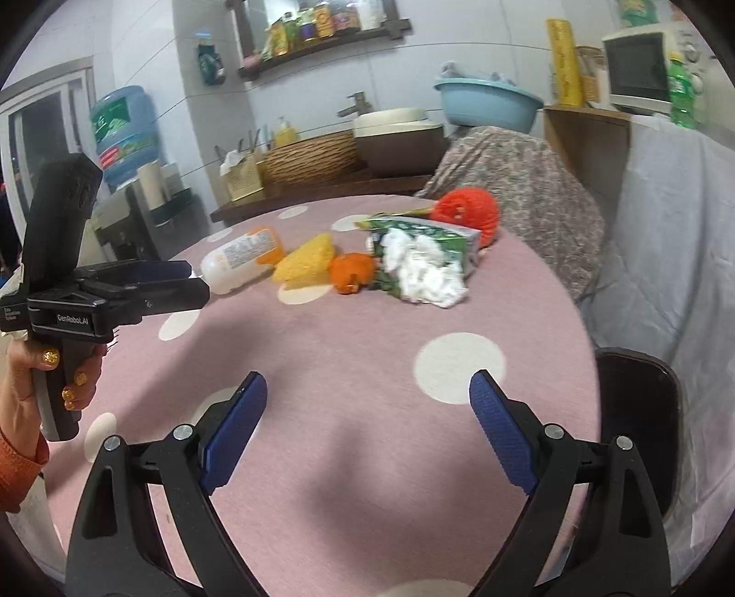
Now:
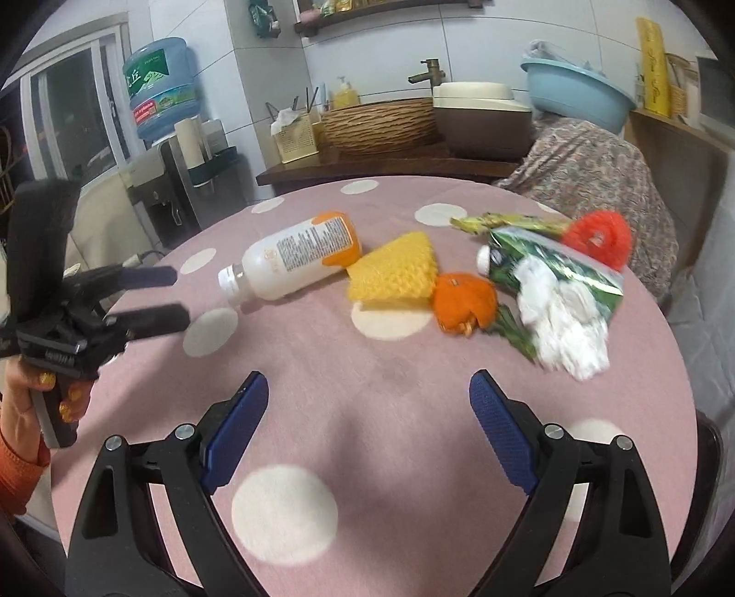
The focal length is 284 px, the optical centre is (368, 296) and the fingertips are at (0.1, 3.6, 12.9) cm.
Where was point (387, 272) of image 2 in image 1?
[296, 258]
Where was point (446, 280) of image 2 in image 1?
[338, 258]
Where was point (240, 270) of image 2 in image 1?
[200, 272]
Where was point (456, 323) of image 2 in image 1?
[345, 284]
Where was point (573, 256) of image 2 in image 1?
[430, 223]
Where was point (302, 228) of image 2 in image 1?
[241, 239]
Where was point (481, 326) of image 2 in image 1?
[363, 284]
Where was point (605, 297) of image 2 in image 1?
[453, 244]
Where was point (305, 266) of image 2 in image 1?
[244, 264]
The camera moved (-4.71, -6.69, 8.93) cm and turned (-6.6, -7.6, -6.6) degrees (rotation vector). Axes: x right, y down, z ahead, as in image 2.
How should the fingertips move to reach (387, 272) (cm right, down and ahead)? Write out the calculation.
Match in image 1: (296, 258)
Lens distortion: small
Without the rotation = (296, 258) rotated by (6.6, 7.6, 6.6) degrees = (340, 219)
Parallax in y = 219 - 272 = -53 px
Pixels from centre = 219 - 296 = -77 px
Depth = (focal length * move down - pixels from centre * move ahead) / parallax = (284 * (-6.69) - (-77) * 8.93) / (-53) = (-1899.96 - (-687.61)) / (-53) = -1212.35 / (-53) = 22.9 cm
Right of the camera = (x - centre x) * depth / focal length = (387 - 368) * 22.9 / 284 = 1.5 cm
Down from the camera = (y - centre y) * depth / focal length = (272 - 296) * 22.9 / 284 = -1.9 cm
From the fingertips = (right, down, depth) - fingertips = (1.5, -1.9, 22.9) - (0.1, 3.6, 12.9) = (1.4, -5.5, 10.0) cm
Between the fingers? no
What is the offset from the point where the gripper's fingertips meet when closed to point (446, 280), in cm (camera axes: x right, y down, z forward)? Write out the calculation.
Match in image 1: (338, 258)
Lens distortion: small
Without the rotation = (338, 258) rotated by (6.6, 7.6, 6.6) degrees = (382, 223)
Parallax in x = 382 - 446 = -64 px
Pixels from centre = 382 - 368 = 14 px
Depth = (focal length * move right - pixels from centre * move ahead) / parallax = (284 * (-4.71) - 14 * 8.93) / (-64) = (-1337.64 - 125.02) / (-64) = -1462.66 / (-64) = 22.9 cm
Right of the camera ~ 6.4 cm
Down from the camera ~ -1.4 cm
From the fingertips = (right, down, depth) - fingertips = (6.4, -1.4, 22.9) - (0.1, 3.6, 12.9) = (6.3, -5.0, 10.0) cm
Between the fingers? no
